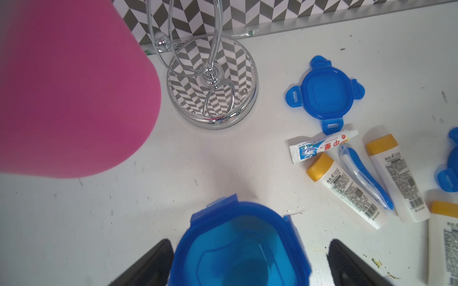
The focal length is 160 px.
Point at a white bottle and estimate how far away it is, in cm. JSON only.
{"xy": [384, 150], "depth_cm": 23.5}
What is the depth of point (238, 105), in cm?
24.7
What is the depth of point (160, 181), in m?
0.25
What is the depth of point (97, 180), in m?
0.25
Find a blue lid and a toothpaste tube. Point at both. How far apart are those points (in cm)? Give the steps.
Blue lid: pixel (326, 92), depth ≈ 25.8 cm
Toothpaste tube: pixel (304, 150), depth ≈ 24.5 cm
Difference in the image plane ≈ 9.7 cm
Depth difference = 25.8 - 24.5 = 1.3 cm
Total distance = √(difference in the image plane² + depth difference²) = √(9.7² + 1.3²) = 9.8 cm
